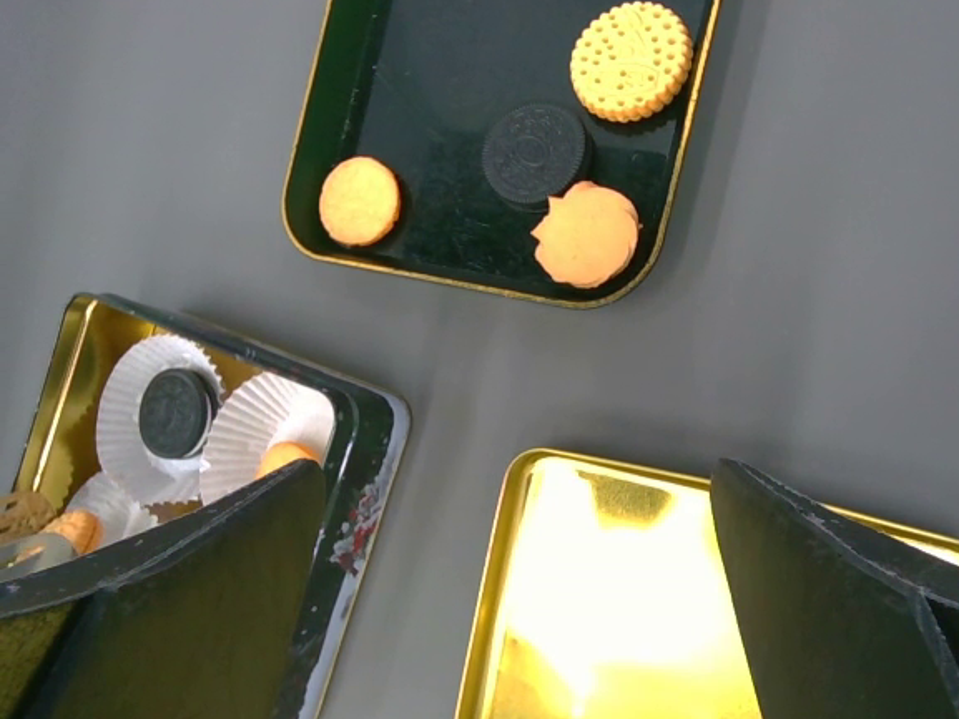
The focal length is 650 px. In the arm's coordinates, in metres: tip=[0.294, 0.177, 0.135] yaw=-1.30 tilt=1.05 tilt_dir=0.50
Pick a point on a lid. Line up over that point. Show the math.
Lid: pixel (614, 631)
Spot straight below the gripper: (623, 473)
Offset right in the image ≈ -0.007 m
Offset up in the image ≈ -0.062 m
Image right, in the arm's axes = (cos(yaw), sin(yaw)) = (cos(-1.30), sin(-1.30)) = (0.267, -0.964)
Image up, in the arm's axes = (-sin(yaw), cos(yaw)) = (0.964, 0.267)
Move = offset right · image right + offset up · image up = -0.007 · (0.267, -0.964) + (-0.062) · (0.964, 0.267) = (-0.062, -0.010) m
Goal = tip + move = (0.294, 0.177) + (-0.062, -0.010) = (0.232, 0.167) m
Distance to move = √((-0.062)² + (-0.010)²) = 0.063 m
Lined up before moving (within 0.02 m)? 0.063 ≥ 0.02, so no
